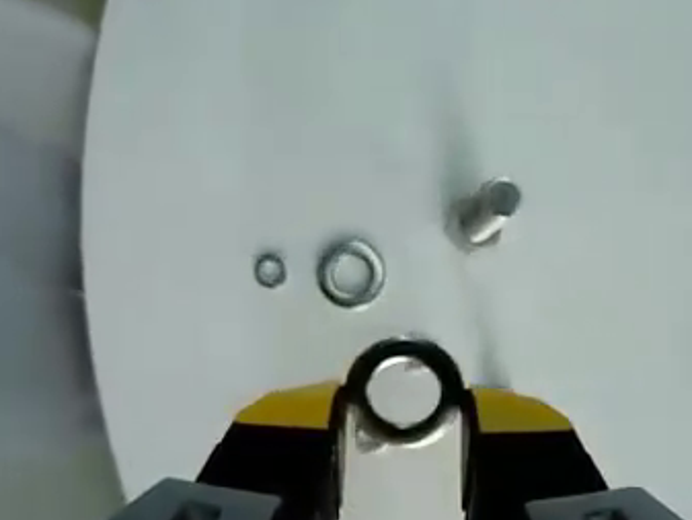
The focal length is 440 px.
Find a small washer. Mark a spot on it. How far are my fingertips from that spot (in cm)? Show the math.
Where the fingertips would meet: pixel (399, 399), depth: about 12.5 cm
Small washer: pixel (360, 251), depth: about 23.2 cm
Ahead = object depth - fingertip depth = 23.2 - 12.5 = 10.7 cm
Right of the fingertips: about -1.8 cm
Down from the fingertips: about -3.4 cm
Total distance = sqrt(ahead^2 + right^2 + down^2) = sqrt(10.7^2 + (-1.8)^2 + (-3.4)^2) = 11.4 cm
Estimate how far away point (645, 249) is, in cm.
23.2
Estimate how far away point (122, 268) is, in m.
0.229
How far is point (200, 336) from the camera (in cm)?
22.1
